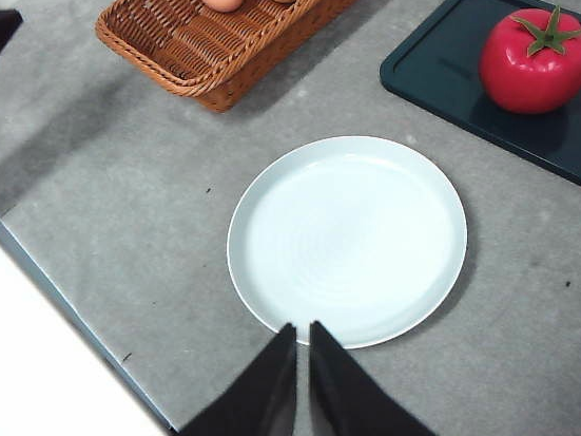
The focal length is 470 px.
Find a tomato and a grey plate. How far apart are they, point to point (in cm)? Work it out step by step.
Tomato: at (535, 63), depth ~ 35.3 cm
Grey plate: at (272, 197), depth ~ 41.2 cm
Difference in the image plane ~ 21.9 cm
Depth difference = 41.2 - 35.3 = 5.9 cm
Total distance = sqrt(difference in the image plane**2 + depth difference**2) = sqrt(21.9**2 + 5.9**2) = 22.7 cm
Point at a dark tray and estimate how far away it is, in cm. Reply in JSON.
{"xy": [450, 67], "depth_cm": 44.5}
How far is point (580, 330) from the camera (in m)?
0.315
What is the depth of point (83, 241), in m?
0.441
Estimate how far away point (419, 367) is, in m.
0.324
